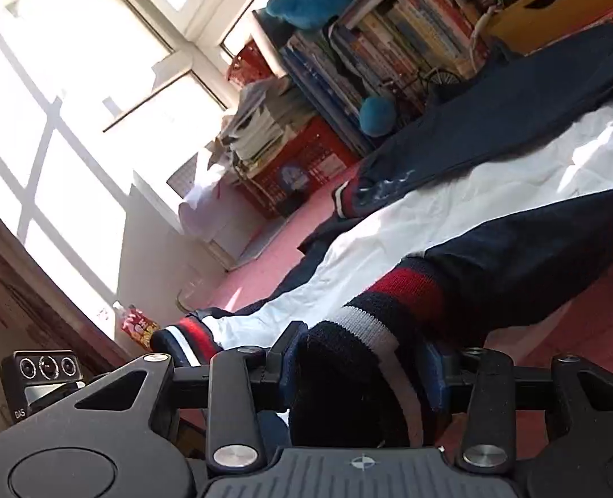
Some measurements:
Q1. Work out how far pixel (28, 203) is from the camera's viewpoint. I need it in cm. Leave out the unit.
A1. 81.1

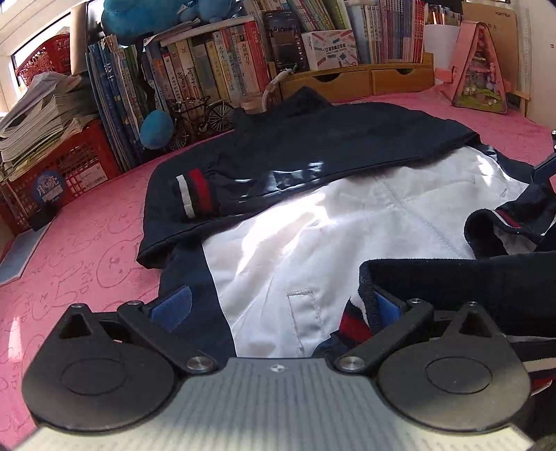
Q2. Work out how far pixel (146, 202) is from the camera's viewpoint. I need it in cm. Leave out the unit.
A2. 31.7

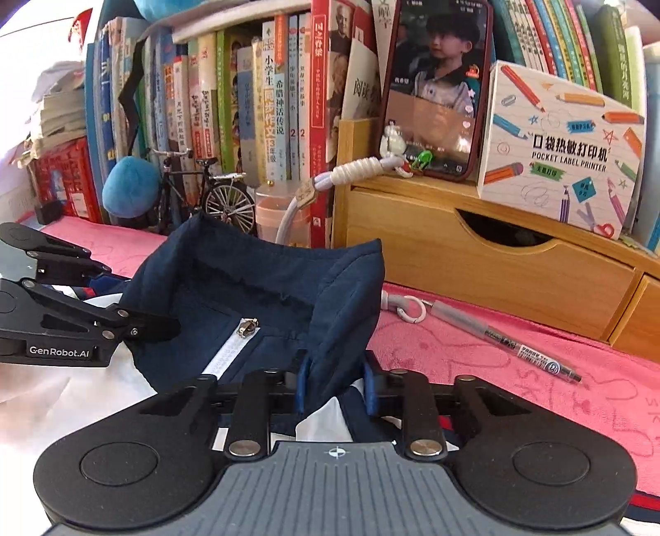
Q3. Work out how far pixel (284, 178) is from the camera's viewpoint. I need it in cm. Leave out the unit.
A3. 27.6

